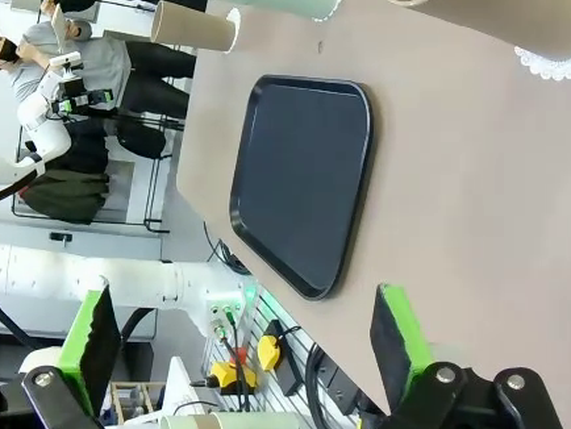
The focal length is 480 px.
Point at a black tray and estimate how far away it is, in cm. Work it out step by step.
Position in the image: (307, 132)
Edge pixels: (281, 274), (318, 79)
Apparent size = √((318 - 281)² + (274 - 79)²) = 198 px
Actual size ≈ 26.5 cm
Distance from the camera = focal length × actual size / apparent size = 480 × 26.5 / 198 = 64.2 cm
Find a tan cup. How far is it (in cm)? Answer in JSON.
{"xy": [517, 4], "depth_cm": 22.6}
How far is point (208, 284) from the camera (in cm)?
105.0
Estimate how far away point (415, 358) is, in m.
0.099
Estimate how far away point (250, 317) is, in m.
1.035
